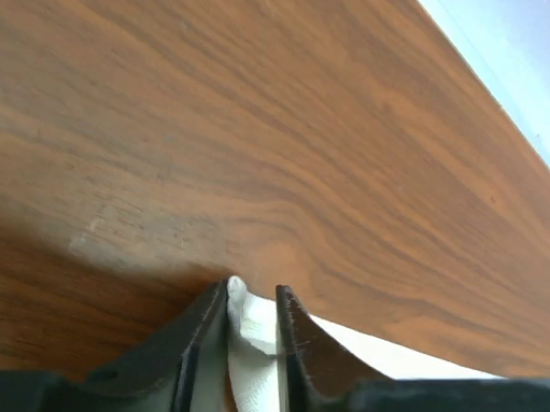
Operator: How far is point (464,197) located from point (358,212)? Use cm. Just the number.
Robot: 9.2
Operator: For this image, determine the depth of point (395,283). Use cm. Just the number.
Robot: 21.1
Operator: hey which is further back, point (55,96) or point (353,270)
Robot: point (353,270)
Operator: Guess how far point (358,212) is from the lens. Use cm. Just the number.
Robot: 19.5
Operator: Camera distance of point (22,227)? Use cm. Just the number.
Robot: 11.5
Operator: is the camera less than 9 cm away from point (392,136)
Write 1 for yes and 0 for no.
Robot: 0
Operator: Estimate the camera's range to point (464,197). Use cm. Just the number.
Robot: 24.9
